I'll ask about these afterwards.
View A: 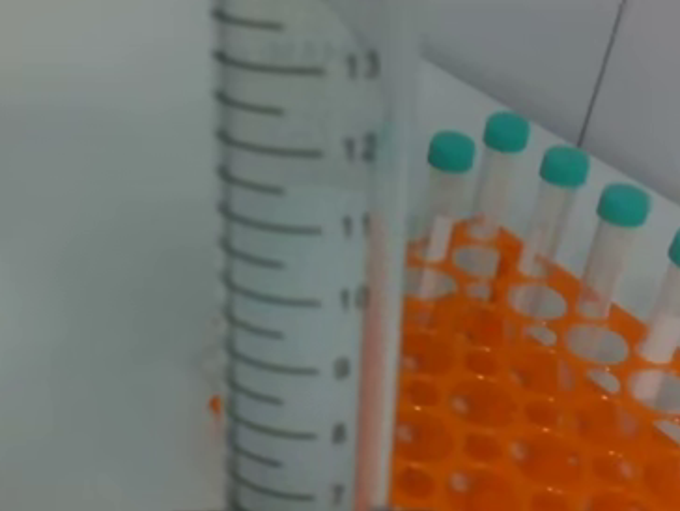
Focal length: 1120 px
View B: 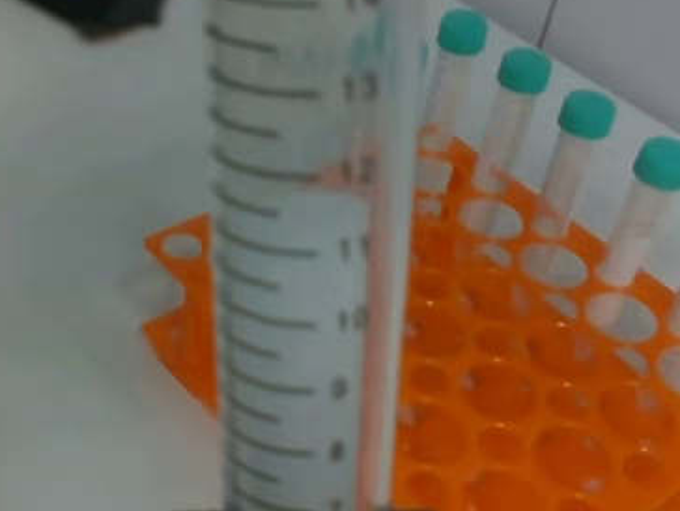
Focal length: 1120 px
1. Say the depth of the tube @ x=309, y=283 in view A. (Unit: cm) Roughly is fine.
9 centimeters, roughly.
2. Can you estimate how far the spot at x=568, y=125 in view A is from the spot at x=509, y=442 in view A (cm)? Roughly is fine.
37 centimeters
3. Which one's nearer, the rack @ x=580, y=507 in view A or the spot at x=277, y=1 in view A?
The spot at x=277, y=1 in view A, I think.
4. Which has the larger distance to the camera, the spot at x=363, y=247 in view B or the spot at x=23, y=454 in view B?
Looks like the spot at x=23, y=454 in view B.
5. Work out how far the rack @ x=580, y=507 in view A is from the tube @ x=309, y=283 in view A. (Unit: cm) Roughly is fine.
My estimate is 37 centimeters.
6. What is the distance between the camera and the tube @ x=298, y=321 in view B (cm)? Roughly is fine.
The camera is 9 centimeters from the tube @ x=298, y=321 in view B.
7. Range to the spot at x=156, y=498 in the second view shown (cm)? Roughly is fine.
42 centimeters from the camera.
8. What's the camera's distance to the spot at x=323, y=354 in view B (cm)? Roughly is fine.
I'd say 9 centimeters.
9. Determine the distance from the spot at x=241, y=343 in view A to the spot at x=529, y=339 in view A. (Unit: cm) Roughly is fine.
Around 44 centimeters, point to point.
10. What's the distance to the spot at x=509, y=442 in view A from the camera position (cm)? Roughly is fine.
Depth: 46 centimeters.
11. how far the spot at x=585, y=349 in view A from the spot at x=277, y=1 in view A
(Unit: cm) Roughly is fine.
Close to 46 centimeters.
